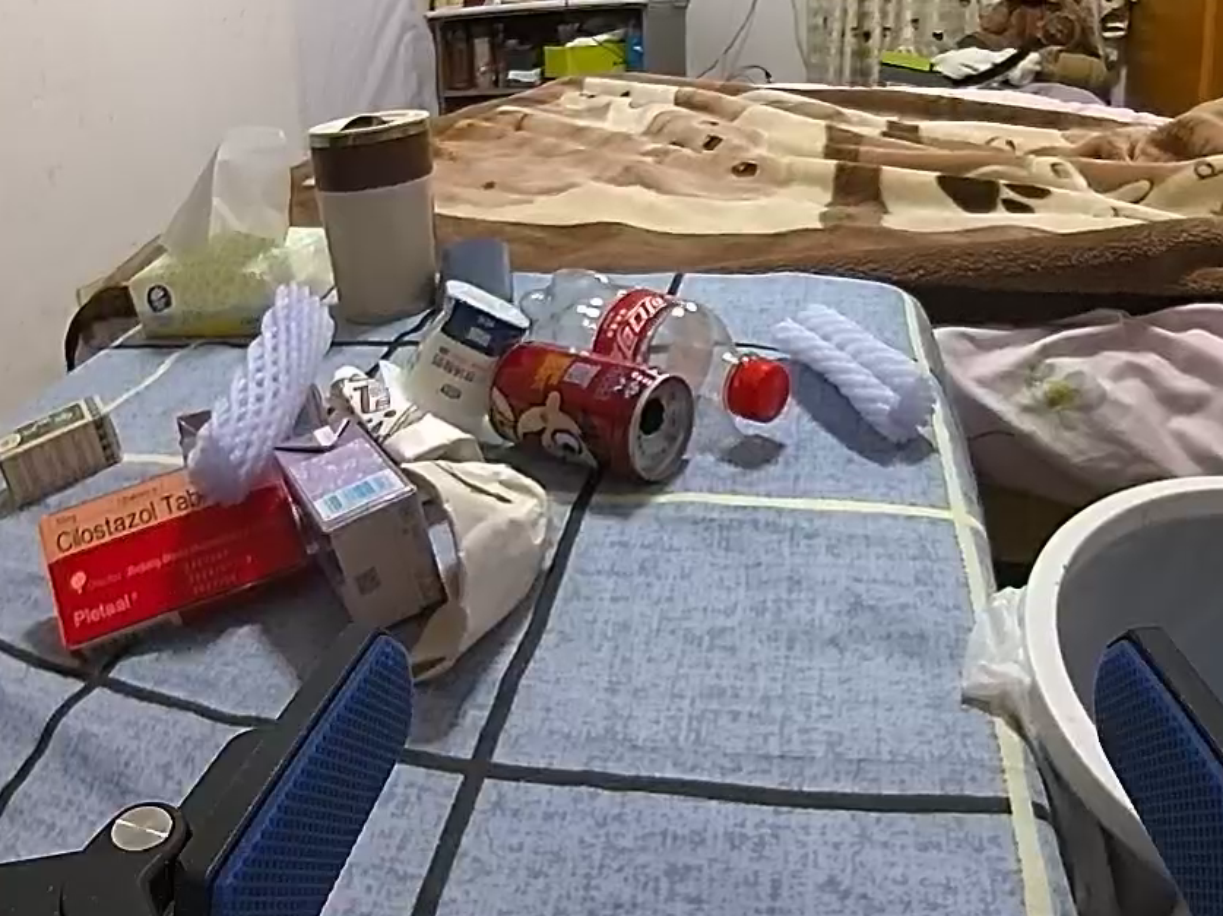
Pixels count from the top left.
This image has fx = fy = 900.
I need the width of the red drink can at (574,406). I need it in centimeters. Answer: Roughly 4.7 cm.
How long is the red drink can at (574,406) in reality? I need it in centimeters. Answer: 9.4 cm, roughly.
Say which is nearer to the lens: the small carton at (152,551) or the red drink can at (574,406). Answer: The closer one is the small carton.
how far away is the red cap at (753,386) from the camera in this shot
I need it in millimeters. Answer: Approximately 407 mm.
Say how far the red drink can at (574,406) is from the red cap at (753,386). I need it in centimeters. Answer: About 8.1 cm, straight-line.
